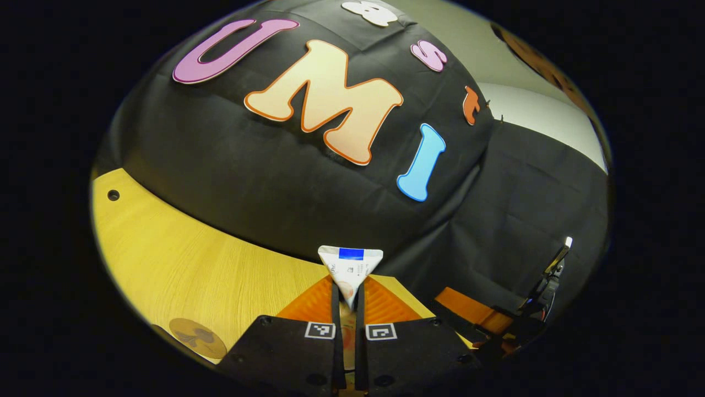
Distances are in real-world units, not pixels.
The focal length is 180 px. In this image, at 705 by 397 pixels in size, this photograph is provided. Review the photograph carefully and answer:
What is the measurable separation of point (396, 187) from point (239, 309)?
0.513 metres

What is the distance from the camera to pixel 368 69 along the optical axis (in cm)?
34.7

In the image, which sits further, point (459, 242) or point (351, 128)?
point (459, 242)

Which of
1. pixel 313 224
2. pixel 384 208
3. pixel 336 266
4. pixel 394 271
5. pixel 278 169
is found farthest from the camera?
pixel 394 271

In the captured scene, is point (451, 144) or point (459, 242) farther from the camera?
point (459, 242)

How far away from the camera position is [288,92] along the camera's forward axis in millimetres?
297

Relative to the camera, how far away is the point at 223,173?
0.305 metres

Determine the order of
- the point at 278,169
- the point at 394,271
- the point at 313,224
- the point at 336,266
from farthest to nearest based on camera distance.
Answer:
1. the point at 394,271
2. the point at 313,224
3. the point at 278,169
4. the point at 336,266

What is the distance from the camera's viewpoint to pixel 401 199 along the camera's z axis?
1.771 feet

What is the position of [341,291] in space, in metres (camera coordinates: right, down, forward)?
(-0.007, 0.069, 0.106)

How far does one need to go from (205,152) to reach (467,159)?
2.978 feet

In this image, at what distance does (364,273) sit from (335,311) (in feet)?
0.136

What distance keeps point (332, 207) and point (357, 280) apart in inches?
13.83

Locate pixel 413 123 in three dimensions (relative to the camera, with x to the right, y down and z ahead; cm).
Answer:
(19.0, -28.1, 47.8)

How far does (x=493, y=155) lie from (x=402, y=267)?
75.5 cm

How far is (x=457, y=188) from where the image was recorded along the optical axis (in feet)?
2.225

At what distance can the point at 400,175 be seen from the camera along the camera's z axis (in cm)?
50.8

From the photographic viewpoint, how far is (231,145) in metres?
0.292

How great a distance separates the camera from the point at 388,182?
49.8 centimetres

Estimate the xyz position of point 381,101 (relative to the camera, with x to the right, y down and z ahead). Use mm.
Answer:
(79, -312, 402)

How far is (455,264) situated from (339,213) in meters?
0.619

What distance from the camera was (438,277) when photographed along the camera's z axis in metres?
0.703
